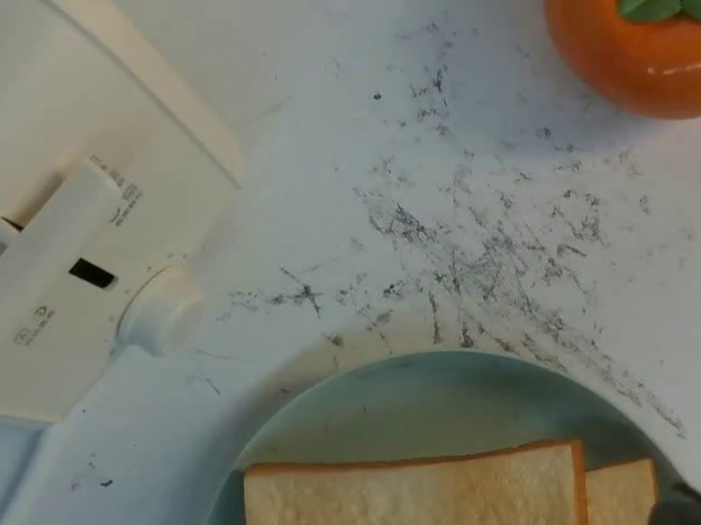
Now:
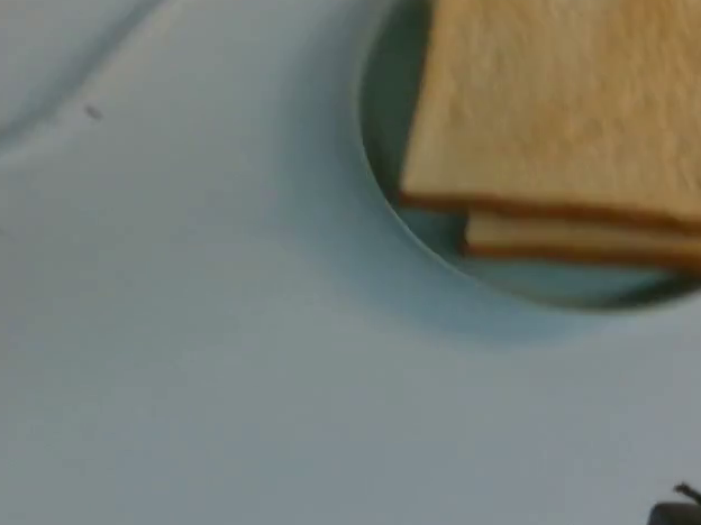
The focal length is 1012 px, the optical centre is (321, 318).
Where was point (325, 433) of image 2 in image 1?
out of view
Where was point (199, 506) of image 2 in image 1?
out of view
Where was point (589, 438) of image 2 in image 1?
out of view
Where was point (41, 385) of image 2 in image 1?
out of view
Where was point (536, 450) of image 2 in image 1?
out of view
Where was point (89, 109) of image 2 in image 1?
out of view
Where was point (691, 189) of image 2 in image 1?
out of view
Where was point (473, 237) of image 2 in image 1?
out of view
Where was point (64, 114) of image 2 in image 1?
out of view
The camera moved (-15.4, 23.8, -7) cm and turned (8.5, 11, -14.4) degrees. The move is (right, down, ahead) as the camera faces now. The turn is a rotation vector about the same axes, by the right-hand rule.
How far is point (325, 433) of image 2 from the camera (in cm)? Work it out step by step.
In image 1: out of view, so can't triangulate
Depth ≈ 34.6 cm
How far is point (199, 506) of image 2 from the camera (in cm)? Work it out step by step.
In image 1: out of view, so can't triangulate
Depth ≈ 33.2 cm
